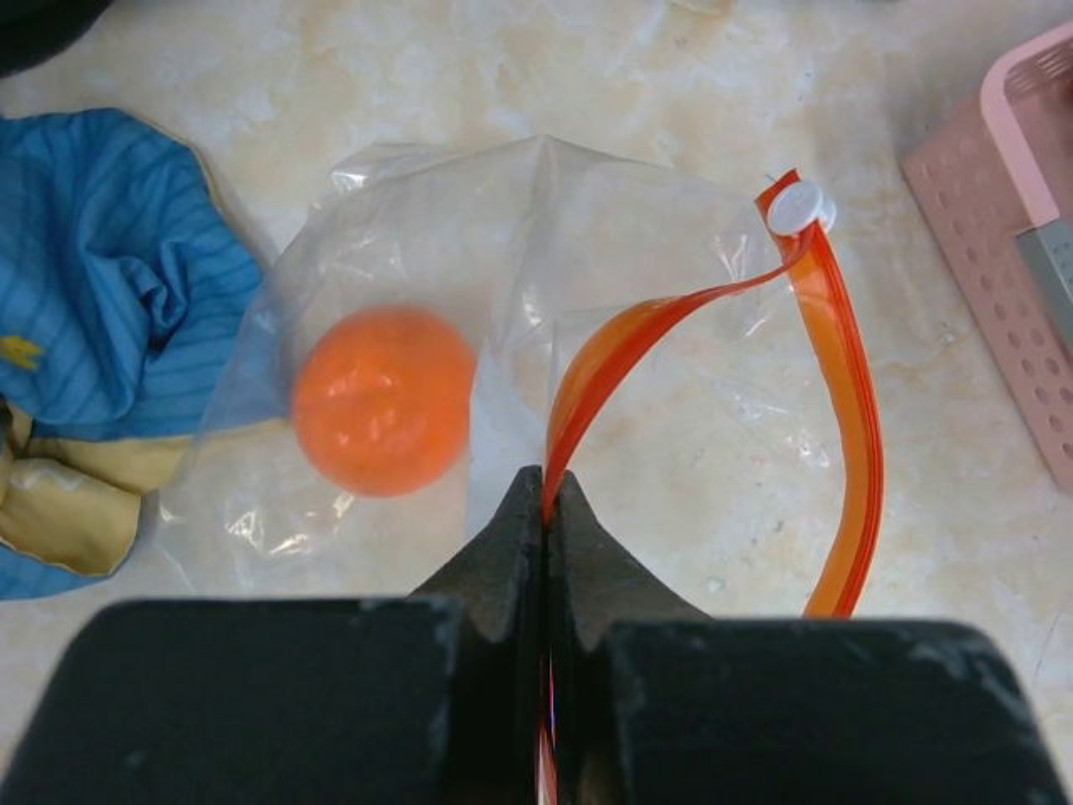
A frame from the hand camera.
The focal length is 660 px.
For my lab report, what is the width of the orange toy citrus seen at column 381, row 389?
A: 8 cm
B: 4 cm
C: 2 cm
D: 17 cm

A: 8 cm

camera to the orange toy citrus seen at column 381, row 389 distance pls
A: 16 cm
B: 28 cm

B: 28 cm

How far from the camera would you say the pink basket seen at column 993, row 175 is?
A: 26 cm
B: 16 cm

A: 26 cm

